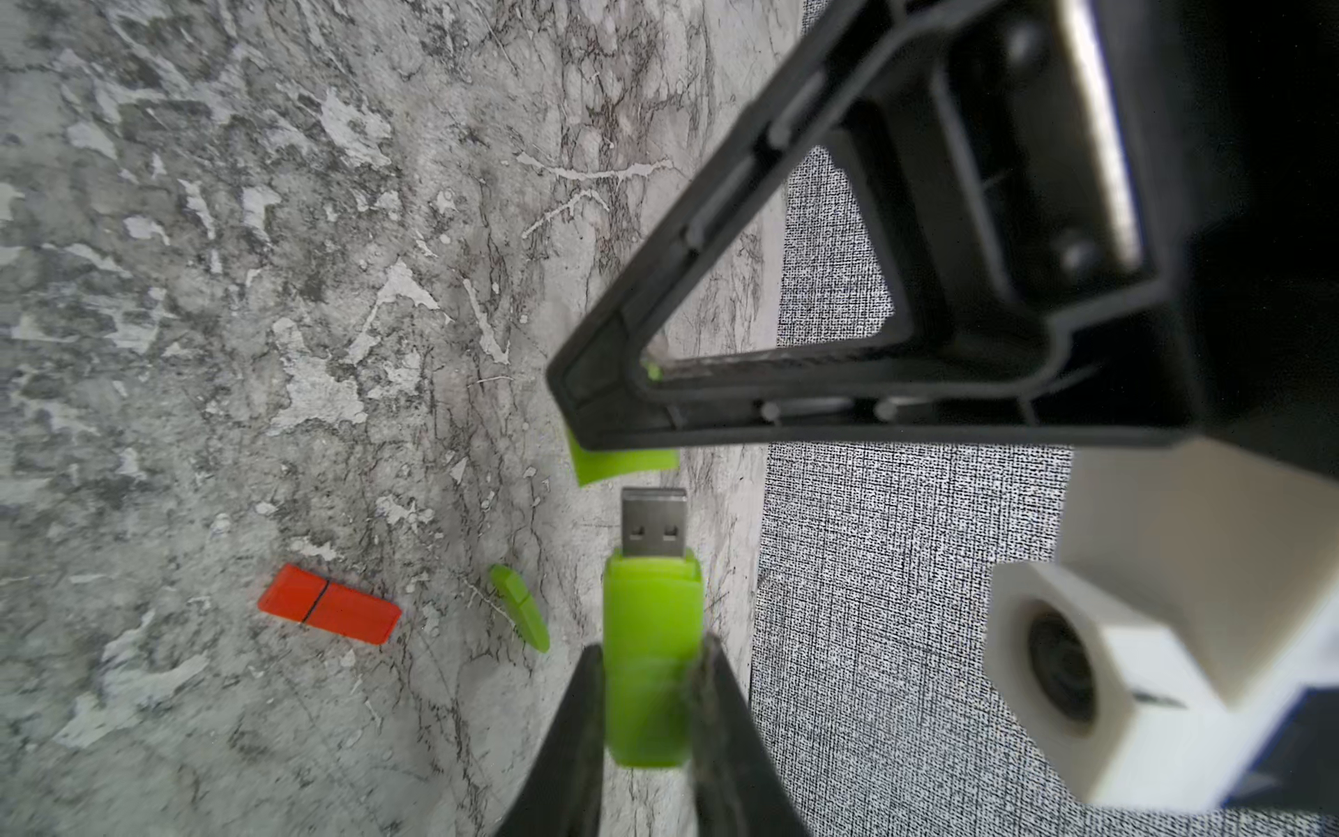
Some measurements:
(1) Quick check: the bare metal plug at (654,522) wider than 3 centimeters?
Solution: No.
(2) Camera distance of the bare metal plug at (654,522)? Tell me briefly.
Solution: 9 centimeters.
(3) what is distance of the green stick at (651,623) to the camera
Tell me briefly.
Solution: It's roughly 8 centimeters from the lens.
